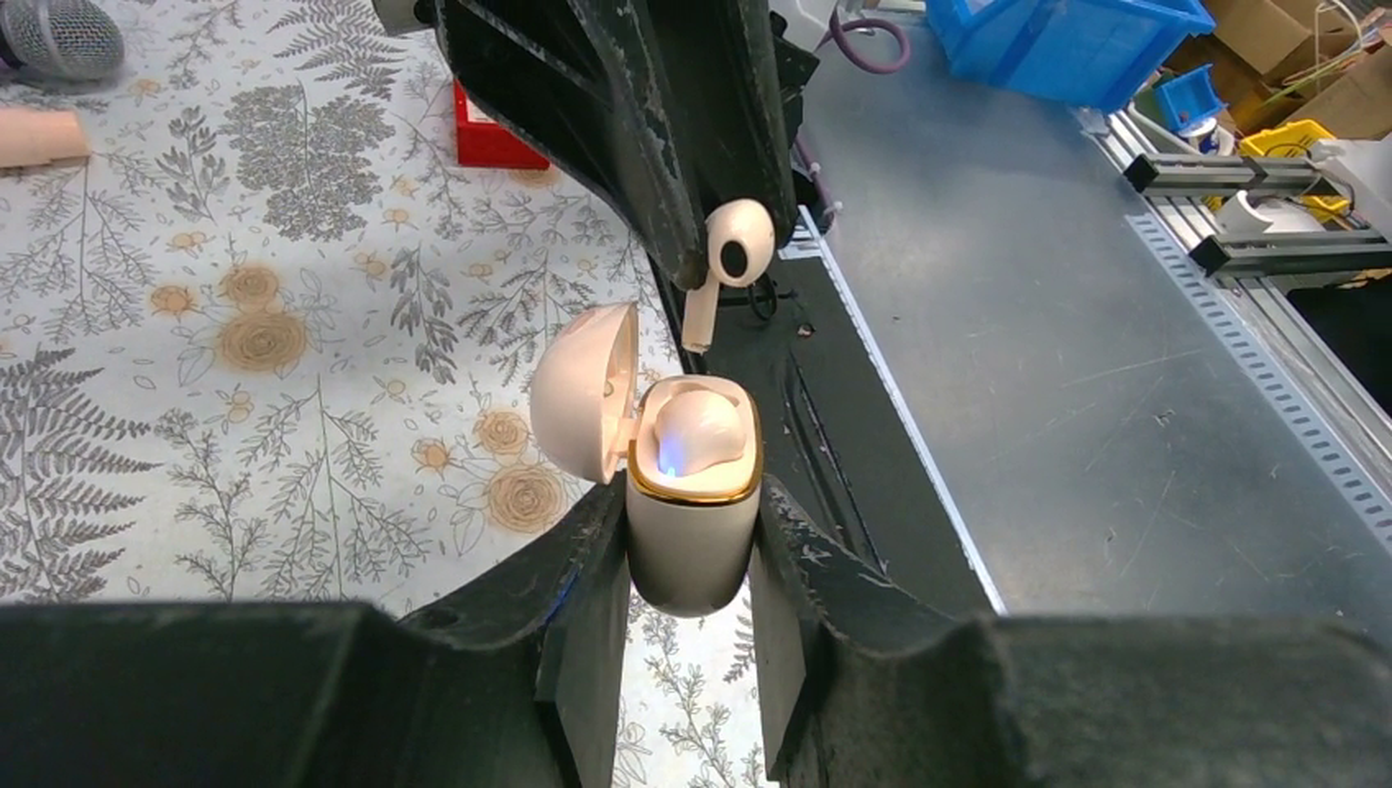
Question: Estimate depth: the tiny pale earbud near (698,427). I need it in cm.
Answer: 11.4

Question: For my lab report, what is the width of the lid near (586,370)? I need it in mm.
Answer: 18

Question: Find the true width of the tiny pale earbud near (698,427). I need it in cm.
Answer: 1.4

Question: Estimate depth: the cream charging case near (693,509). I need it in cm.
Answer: 10.9

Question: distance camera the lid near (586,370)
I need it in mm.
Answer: 114

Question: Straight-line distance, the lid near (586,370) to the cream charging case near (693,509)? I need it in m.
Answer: 0.028

